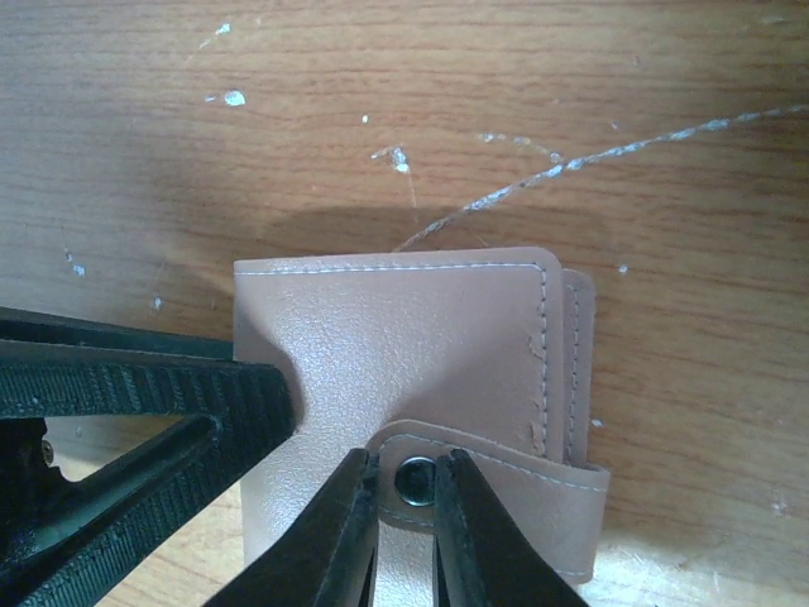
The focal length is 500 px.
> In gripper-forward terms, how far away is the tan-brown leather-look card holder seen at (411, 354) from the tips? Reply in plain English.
In the gripper's forward direction, the gap from the tips to the tan-brown leather-look card holder seen at (411, 354) measures 12 millimetres.
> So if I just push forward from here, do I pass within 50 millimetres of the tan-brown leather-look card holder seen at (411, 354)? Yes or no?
Yes
